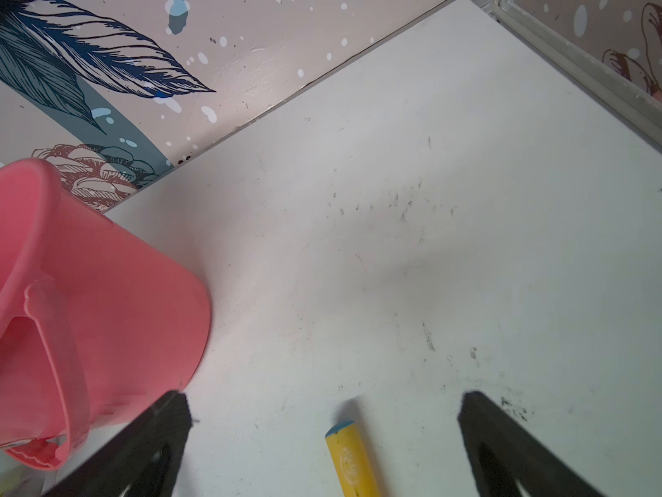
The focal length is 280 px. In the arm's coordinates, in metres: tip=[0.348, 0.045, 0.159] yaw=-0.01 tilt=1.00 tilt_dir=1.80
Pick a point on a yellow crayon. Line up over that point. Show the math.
Yellow crayon: pixel (348, 456)
Spot straight below the gripper: (393, 406)
Offset right in the image ≈ -0.031 m
Offset up in the image ≈ -0.029 m
Image right, in the arm's axes = (cos(yaw), sin(yaw)) = (cos(-0.01), sin(-0.01)) = (1.000, -0.010)
Image up, in the arm's axes = (-sin(yaw), cos(yaw)) = (0.010, 1.000)
Move = offset right × image right + offset up × image up = -0.031 × (1.000, -0.010) + (-0.029) × (0.010, 1.000) = (-0.031, -0.029) m
New position = tip + move = (0.348, 0.045) + (-0.031, -0.029) = (0.317, 0.016) m
Length of the move = √((-0.031)² + (-0.029)²) = 0.042 m
Lined up already (within 0.02 m)? 0.042 ≥ 0.02, so no
